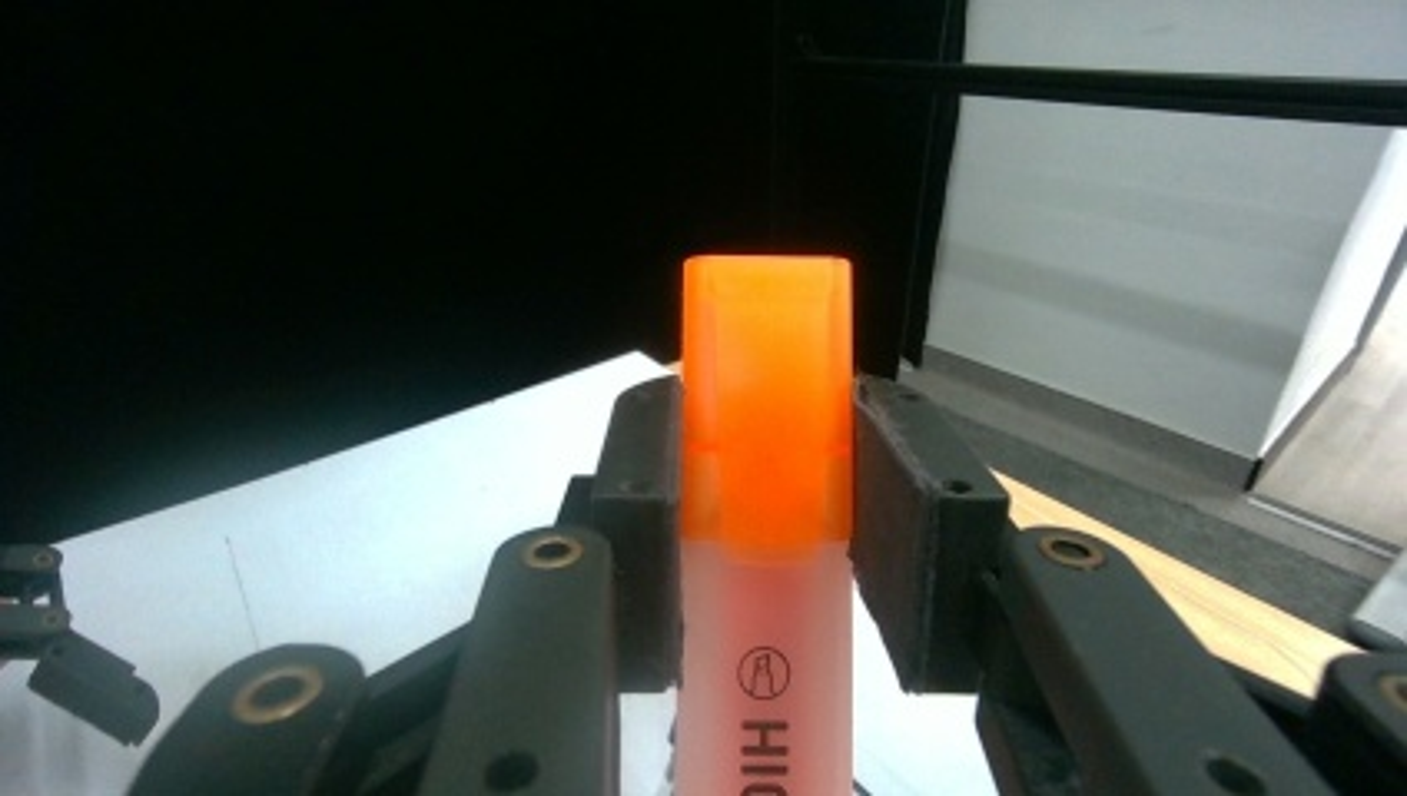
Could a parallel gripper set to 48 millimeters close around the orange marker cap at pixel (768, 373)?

Yep.

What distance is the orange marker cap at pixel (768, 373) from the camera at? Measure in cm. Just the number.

9.8

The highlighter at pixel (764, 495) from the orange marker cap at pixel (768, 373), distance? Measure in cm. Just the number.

1.6

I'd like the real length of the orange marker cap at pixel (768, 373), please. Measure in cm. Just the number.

4.1

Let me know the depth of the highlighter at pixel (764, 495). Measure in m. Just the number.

0.097

